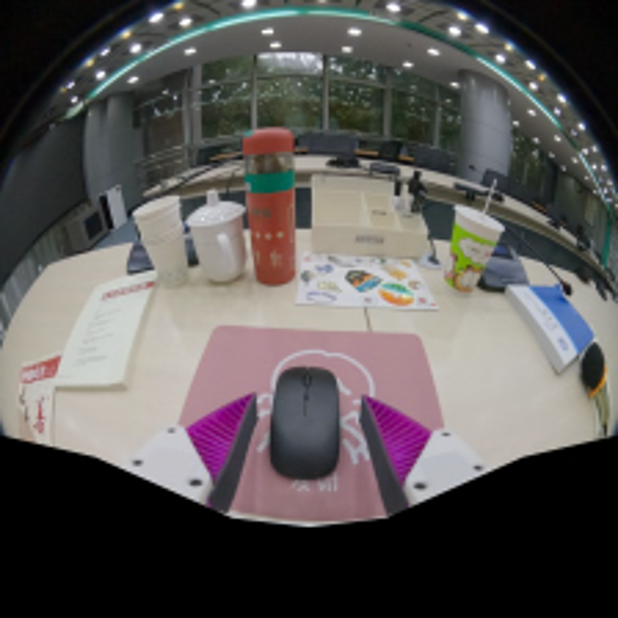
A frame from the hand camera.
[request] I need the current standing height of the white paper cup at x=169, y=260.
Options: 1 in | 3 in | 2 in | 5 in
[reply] 3 in
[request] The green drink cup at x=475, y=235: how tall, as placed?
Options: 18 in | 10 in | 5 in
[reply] 5 in
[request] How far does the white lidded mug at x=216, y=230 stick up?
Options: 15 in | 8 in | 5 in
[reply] 5 in
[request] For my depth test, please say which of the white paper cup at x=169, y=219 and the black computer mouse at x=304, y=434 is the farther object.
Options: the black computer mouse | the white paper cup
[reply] the white paper cup
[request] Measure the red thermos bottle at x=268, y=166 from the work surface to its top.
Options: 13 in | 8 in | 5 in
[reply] 8 in
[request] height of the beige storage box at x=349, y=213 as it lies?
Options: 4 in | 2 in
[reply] 4 in
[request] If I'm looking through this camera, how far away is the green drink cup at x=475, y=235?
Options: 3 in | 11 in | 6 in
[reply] 11 in
